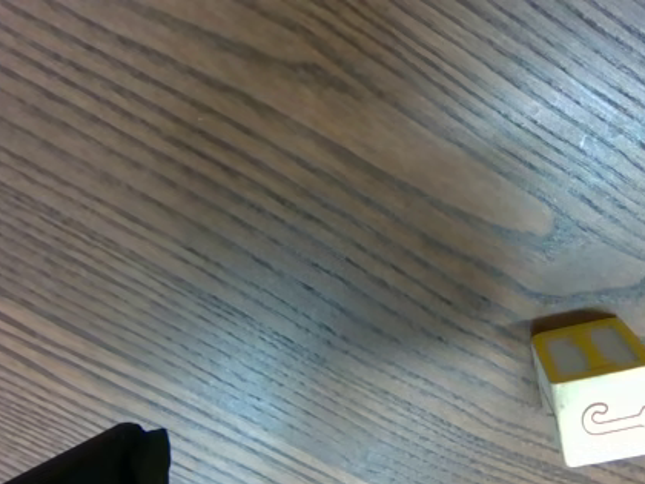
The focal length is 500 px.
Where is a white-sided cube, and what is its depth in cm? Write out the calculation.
Pixel: (598, 369)
Endpoints: (588, 323), (615, 457)
Apparent size = sqrt((615 - 588)^2 + (457 - 323)^2) = 137 px
Real size ≈ 4.1 cm
Distance from the camera = focal length * real size / apparent size = 500 * 4.1 / 137 = 15.0 cm
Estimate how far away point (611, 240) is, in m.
0.15
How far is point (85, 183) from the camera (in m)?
0.15
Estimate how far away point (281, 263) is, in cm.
16.2
